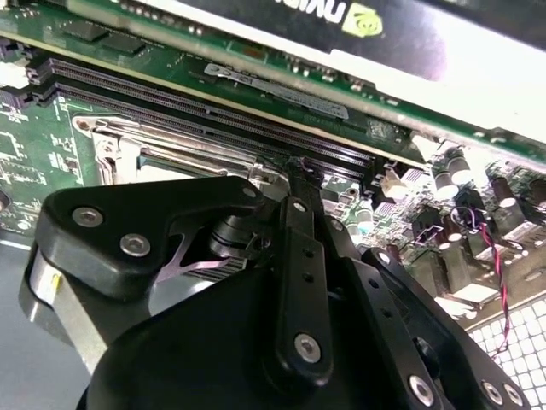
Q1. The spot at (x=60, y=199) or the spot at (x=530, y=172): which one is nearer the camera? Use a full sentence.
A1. Comparing the spot at (x=60, y=199) with the spot at (x=530, y=172), the nearer to the camera is the spot at (x=60, y=199).

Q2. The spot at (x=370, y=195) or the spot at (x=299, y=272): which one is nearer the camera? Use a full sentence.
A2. Comparing the spot at (x=370, y=195) with the spot at (x=299, y=272), the nearer to the camera is the spot at (x=299, y=272).

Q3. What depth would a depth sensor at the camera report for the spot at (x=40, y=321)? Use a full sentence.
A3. The distance between the lens and the spot at (x=40, y=321) is 0.081m.

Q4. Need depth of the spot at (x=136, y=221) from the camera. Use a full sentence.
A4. The estimated depth of the spot at (x=136, y=221) from the camera is 0.078m.

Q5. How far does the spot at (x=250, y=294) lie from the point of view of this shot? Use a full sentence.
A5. The camera is separated from the spot at (x=250, y=294) by 0.078m.

